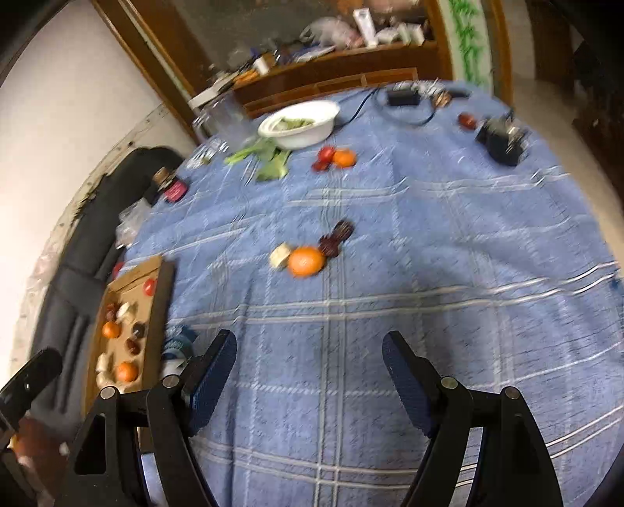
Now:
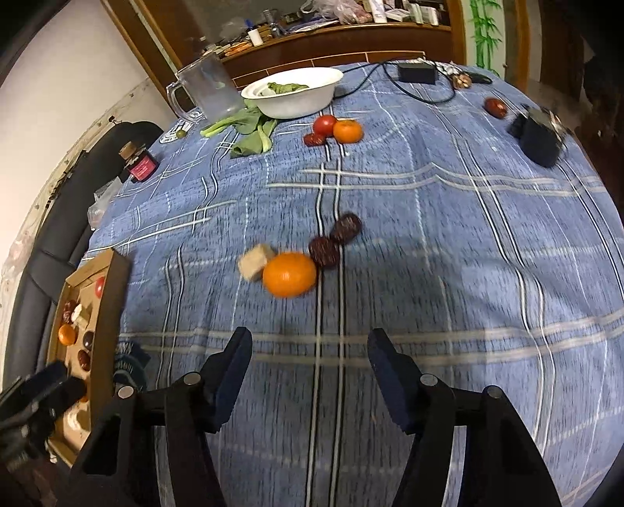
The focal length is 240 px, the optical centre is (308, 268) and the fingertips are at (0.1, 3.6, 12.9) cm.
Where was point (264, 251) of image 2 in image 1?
[288, 247]
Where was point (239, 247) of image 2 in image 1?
[270, 247]
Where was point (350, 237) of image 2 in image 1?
[347, 235]
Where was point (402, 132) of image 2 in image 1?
[386, 155]
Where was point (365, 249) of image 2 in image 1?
[357, 242]
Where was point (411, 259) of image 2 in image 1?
[390, 246]
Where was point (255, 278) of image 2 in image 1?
[281, 267]
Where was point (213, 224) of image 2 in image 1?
[248, 232]
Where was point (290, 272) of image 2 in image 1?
[306, 258]
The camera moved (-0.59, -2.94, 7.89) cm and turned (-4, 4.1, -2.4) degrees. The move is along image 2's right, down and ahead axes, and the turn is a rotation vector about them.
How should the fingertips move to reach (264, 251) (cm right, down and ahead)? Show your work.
In image 1: (288, 247)
Lens distortion: small
Without the rotation = (288, 247) rotated by (4, -4.1, 2.4) degrees = (272, 229)
Disparity in y = 229 - 251 = -22 px
Pixels from centre = 229 - 268 = -39 px
Depth = (focal length * move down - pixels from centre * move ahead) / disparity = (240 * (-2.94) - (-39) * 7.89) / (-22) = (-705.6 - (-307.71)) / (-22) = -397.89 / (-22) = 18.1 cm
Right of the camera = (x - centre x) * depth / focal length = (264 - 308) * 18.1 / 240 = -3.3 cm
Down from the camera = (y - centre y) * depth / focal length = (251 - 268) * 18.1 / 240 = -1.3 cm
Offset = (right, down, depth) - fingertips = (-3.3, -1.3, 18.1) - (0.1, 3.6, 12.9) = (-3.4, -4.9, 5.2) cm
If I closed now, would that point be between the fingertips? no
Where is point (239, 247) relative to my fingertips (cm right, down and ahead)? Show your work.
In image 1: (270, 247)
Lens distortion: small
Without the rotation = (270, 247) rotated by (4, -4.1, 2.4) degrees = (253, 228)
Disparity in y = 228 - 247 = -19 px
Pixels from centre = 228 - 268 = -40 px
Depth = (focal length * move down - pixels from centre * move ahead) / disparity = (240 * (-2.94) - (-40) * 7.89) / (-19) = (-705.6 - (-315.6)) / (-19) = -390 / (-19) = 20.5 cm
Right of the camera ≈ -6.0 cm
Down from the camera ≈ -1.9 cm
Offset = (right, down, depth) - fingertips = (-6.0, -1.9, 20.5) - (0.1, 3.6, 12.9) = (-6.1, -5.5, 7.6) cm
If I closed now, would that point be between the fingertips? no
